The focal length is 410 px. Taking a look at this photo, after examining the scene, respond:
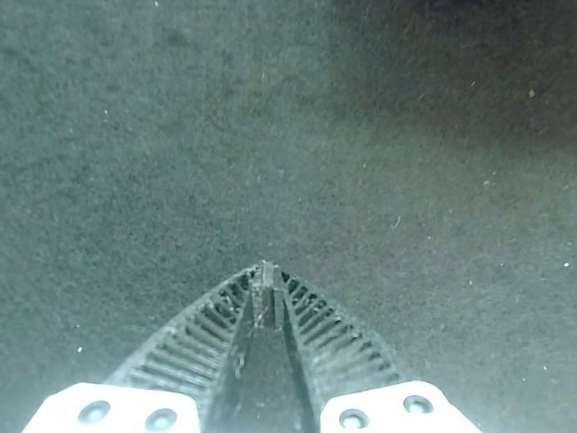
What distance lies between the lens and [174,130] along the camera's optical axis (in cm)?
17.5

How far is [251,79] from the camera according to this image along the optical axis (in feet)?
0.58

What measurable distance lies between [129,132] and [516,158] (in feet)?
0.55

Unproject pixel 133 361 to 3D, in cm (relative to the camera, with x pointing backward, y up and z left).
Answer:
(-8.9, -3.1, 3.5)

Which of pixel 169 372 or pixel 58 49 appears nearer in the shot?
pixel 169 372

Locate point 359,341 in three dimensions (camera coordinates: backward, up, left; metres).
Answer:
(-0.096, -0.029, -0.015)

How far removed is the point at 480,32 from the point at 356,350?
0.479 feet

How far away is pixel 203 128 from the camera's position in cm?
17.7

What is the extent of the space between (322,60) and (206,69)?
5.0cm

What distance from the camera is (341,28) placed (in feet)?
0.57

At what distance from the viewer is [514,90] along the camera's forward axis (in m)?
0.17

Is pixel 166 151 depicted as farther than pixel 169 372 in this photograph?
Yes

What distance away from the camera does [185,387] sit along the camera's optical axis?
0.276 feet

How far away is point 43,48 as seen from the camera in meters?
0.16

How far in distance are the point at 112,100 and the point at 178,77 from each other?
0.03 meters

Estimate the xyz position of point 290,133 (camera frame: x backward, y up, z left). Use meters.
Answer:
(-0.180, 0.037, 0.002)

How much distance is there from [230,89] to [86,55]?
0.191 feet

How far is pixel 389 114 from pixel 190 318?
128 mm

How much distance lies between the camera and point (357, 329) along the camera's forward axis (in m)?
0.10

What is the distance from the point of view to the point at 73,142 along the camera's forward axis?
0.17 m

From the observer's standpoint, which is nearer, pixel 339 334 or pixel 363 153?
pixel 339 334
